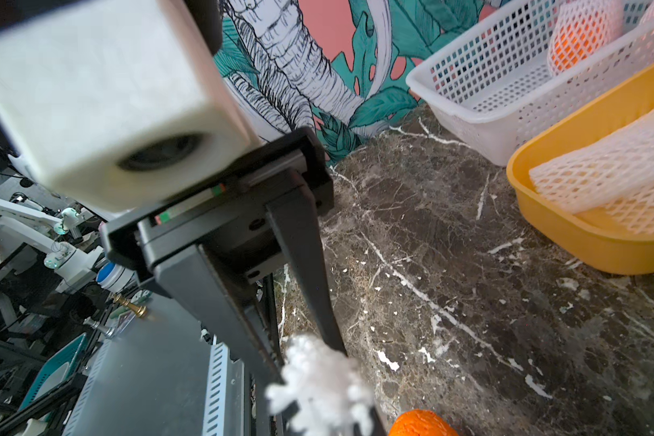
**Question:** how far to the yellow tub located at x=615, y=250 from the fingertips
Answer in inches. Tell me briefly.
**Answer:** Approximately 10.5 in.

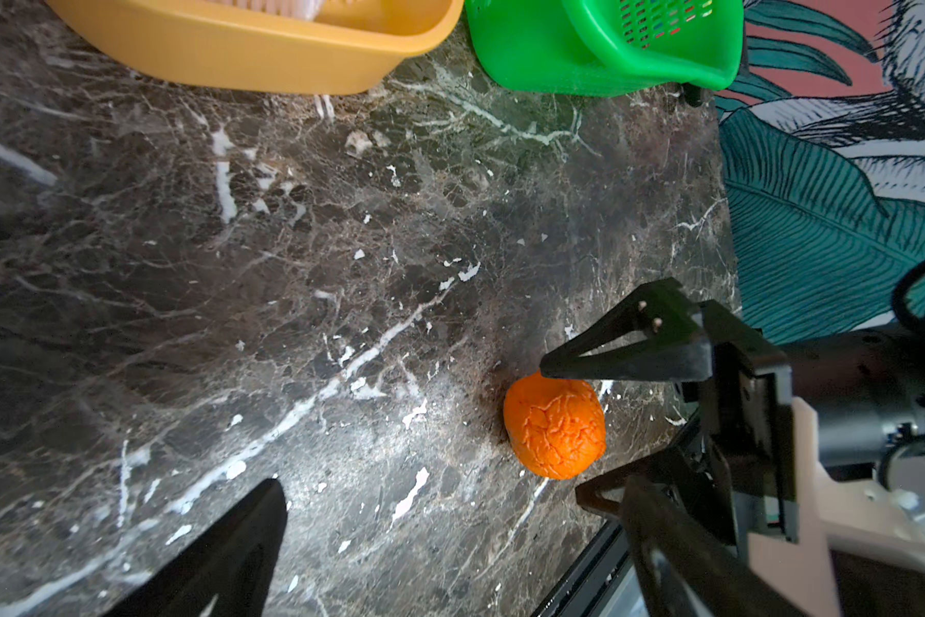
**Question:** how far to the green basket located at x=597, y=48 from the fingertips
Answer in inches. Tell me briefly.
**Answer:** Approximately 7.8 in.

